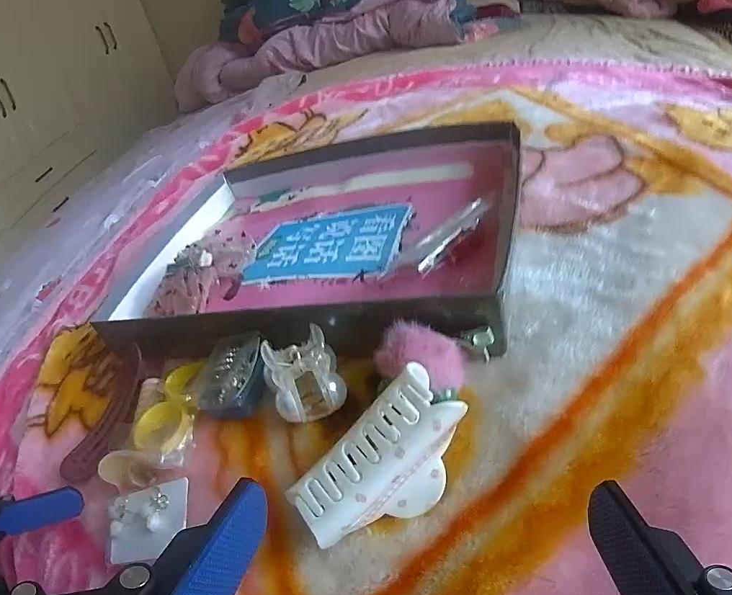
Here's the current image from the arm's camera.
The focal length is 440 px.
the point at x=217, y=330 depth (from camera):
25 cm
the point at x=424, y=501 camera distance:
16 cm
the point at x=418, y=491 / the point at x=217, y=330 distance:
15 cm
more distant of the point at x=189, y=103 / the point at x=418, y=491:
the point at x=189, y=103
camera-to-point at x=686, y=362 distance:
16 cm
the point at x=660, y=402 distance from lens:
15 cm
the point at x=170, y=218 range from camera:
52 cm
